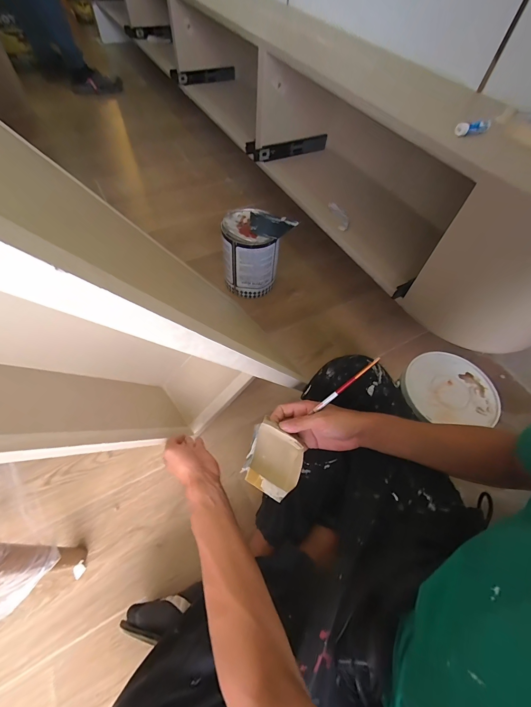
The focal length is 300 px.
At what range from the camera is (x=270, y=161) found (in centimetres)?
99.7

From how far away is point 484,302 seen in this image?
59.9cm

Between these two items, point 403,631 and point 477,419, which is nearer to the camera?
point 403,631

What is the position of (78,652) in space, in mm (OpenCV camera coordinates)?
(-314, 501, 505)

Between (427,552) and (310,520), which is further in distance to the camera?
(310,520)

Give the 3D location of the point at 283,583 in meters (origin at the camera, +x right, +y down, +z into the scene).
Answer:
(0.028, 0.354, 0.463)

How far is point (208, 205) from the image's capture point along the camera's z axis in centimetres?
122.2

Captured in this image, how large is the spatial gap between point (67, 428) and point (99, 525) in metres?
0.212

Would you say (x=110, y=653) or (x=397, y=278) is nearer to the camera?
(x=110, y=653)

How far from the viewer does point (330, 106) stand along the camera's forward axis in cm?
86.2

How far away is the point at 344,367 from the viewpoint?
0.539 meters

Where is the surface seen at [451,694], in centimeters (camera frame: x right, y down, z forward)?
(14.8, 27.2, 24.0)

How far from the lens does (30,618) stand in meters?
0.528

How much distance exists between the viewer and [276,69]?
0.768m

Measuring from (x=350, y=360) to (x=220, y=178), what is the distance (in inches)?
40.14

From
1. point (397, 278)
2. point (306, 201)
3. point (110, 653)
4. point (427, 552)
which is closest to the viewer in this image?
point (427, 552)

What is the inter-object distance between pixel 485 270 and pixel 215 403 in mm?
592

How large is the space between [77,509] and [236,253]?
68.6 cm

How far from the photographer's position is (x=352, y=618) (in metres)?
0.408

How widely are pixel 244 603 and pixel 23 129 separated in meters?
2.031

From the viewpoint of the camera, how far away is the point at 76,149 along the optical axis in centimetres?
151.2

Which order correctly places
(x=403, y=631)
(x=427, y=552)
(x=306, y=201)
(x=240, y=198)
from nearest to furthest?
(x=403, y=631)
(x=427, y=552)
(x=306, y=201)
(x=240, y=198)

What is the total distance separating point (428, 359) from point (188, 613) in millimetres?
600
